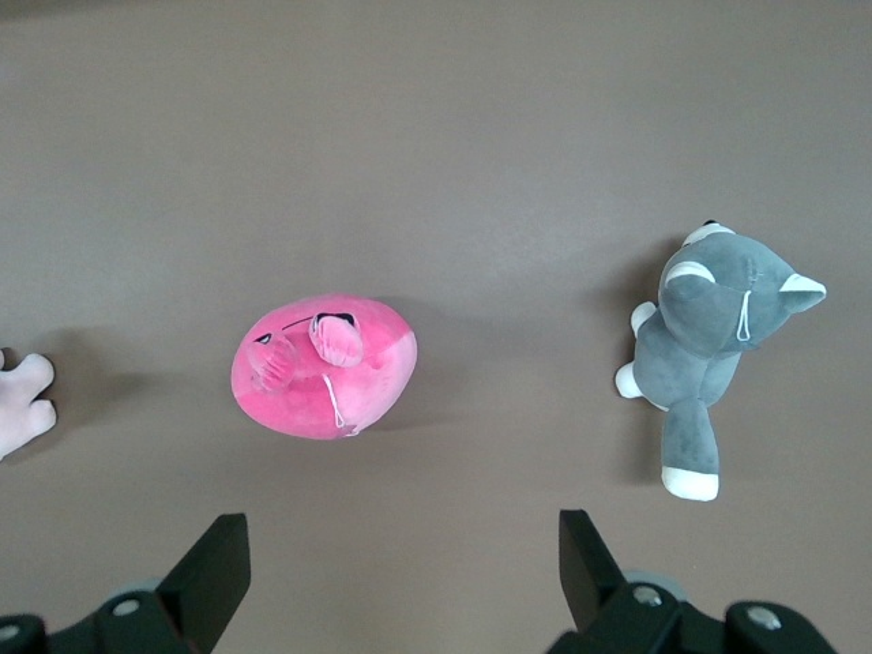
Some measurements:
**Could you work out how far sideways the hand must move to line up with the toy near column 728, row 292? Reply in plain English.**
In the left-right direction, the toy near column 728, row 292 is displaced from the claw by 0.267m to the right.

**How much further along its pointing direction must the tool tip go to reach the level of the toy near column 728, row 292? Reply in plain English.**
Along where the gripper points, the separation between its tips and the toy near column 728, row 292 is 0.301m.

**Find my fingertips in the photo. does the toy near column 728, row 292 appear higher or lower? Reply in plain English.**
In the photo, the toy near column 728, row 292 appears higher than the fingertips.

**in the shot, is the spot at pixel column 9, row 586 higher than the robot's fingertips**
No.

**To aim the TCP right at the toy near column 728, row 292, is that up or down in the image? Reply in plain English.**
To point straight at the toy near column 728, row 292, the robot's hand shifts in its camera picture up.

